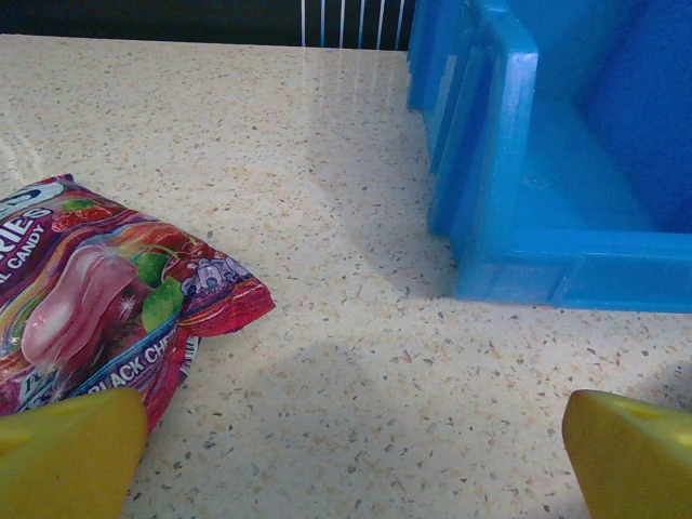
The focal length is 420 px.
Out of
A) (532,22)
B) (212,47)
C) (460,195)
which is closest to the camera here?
(460,195)

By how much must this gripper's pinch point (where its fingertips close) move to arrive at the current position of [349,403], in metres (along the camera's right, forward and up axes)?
(0.000, 0.076, -0.024)

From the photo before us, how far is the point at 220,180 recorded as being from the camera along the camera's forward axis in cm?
25.6

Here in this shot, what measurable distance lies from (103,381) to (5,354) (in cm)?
4.6

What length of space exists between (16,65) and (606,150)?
45.9cm

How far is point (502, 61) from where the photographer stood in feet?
0.454

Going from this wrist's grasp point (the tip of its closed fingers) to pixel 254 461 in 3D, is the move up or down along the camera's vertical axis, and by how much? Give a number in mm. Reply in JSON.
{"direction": "down", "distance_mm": 39}

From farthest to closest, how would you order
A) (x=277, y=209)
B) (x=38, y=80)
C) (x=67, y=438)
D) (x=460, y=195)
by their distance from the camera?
1. (x=38, y=80)
2. (x=277, y=209)
3. (x=460, y=195)
4. (x=67, y=438)

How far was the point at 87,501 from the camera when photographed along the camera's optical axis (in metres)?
0.075

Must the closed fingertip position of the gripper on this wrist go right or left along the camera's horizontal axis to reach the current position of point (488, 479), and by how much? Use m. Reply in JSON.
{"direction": "right", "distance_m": 0.051}

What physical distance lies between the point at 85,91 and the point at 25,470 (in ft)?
1.099

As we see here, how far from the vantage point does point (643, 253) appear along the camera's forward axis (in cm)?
15.7

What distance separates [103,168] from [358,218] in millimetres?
161

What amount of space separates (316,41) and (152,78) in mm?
162

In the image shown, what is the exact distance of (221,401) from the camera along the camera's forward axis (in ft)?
0.546

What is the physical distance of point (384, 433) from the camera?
162 mm

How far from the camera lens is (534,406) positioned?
173 millimetres

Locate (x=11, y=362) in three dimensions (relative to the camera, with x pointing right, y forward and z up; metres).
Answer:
(-0.116, 0.145, -0.036)

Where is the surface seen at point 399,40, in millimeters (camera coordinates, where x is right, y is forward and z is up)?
(53, 414, 216)

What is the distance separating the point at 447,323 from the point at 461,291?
2.8 centimetres

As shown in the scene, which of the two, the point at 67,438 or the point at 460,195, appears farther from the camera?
the point at 460,195

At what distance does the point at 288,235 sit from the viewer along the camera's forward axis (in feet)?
0.750

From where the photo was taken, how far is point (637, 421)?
0.073 meters

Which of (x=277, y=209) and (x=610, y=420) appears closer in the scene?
(x=610, y=420)

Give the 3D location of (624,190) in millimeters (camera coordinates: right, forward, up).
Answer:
(181, 270, 44)

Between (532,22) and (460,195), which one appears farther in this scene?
(532,22)

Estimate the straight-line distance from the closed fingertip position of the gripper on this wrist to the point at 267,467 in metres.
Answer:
0.077
